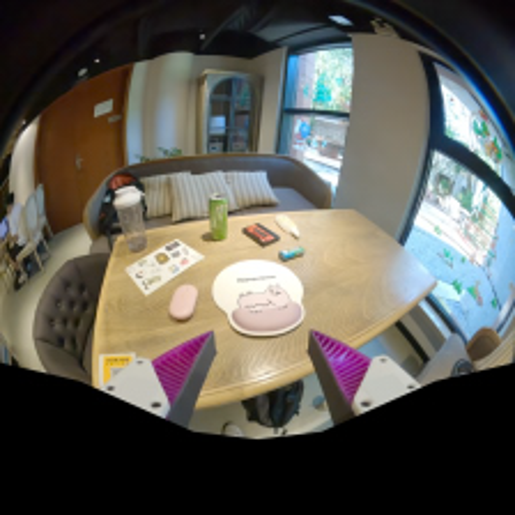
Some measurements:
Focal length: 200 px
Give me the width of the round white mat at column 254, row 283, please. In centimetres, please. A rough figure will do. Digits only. 21
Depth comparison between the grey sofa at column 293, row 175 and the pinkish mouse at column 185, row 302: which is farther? grey sofa
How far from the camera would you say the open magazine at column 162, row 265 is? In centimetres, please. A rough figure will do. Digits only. 55
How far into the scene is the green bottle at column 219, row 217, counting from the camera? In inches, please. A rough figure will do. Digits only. 25
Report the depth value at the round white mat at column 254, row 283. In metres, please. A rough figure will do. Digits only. 0.52
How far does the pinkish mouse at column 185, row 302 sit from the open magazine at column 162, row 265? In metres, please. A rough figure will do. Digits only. 0.19
